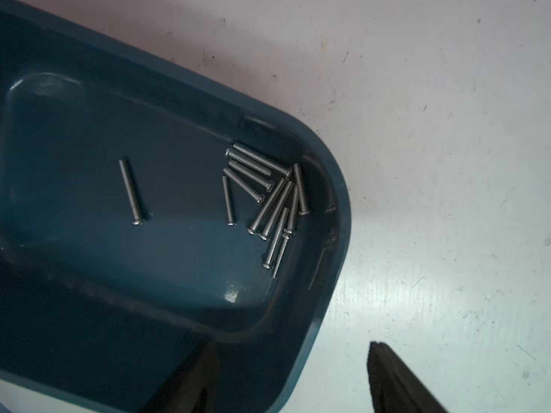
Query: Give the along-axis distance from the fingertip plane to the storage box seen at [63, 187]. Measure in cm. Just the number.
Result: 10.6
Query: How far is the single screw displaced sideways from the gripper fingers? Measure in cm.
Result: 11.0 left
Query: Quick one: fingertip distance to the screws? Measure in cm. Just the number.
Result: 10.3
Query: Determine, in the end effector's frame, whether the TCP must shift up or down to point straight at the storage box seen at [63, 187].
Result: up
